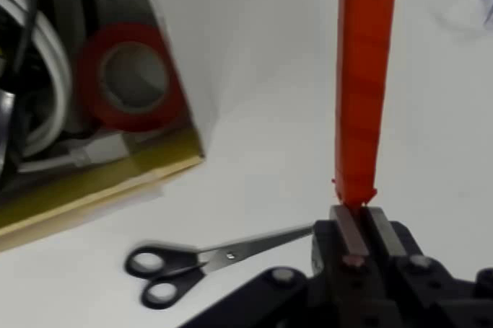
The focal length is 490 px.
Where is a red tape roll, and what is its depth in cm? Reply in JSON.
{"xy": [144, 120], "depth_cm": 30.4}
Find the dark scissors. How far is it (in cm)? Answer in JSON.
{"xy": [169, 265], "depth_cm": 36.2}
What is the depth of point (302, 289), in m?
0.117
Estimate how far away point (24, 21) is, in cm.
23.9
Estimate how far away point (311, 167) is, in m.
0.344
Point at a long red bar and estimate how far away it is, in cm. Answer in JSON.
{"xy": [359, 19], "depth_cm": 13.5}
